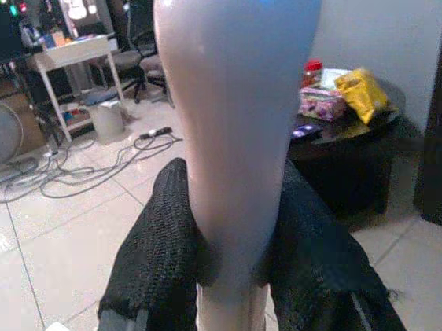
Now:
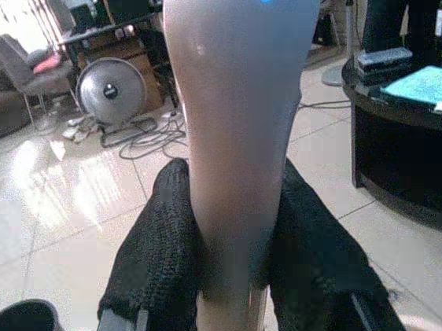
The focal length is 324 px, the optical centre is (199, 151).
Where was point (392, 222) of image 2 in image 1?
hidden
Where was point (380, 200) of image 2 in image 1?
hidden
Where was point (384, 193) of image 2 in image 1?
hidden
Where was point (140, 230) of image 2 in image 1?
on the gripper
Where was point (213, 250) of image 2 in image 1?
on the gripper
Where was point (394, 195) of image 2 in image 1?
hidden
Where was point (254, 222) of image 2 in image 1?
on the gripper
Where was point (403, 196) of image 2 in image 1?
hidden
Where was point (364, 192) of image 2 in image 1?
hidden
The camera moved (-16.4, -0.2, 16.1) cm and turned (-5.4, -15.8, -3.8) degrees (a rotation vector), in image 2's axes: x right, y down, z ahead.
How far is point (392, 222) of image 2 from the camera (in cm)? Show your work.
Same point in image 1: hidden, so can't triangulate
Depth ≈ 102.3 cm
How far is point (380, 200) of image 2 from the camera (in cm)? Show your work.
Same point in image 1: hidden, so can't triangulate
Depth ≈ 110.9 cm
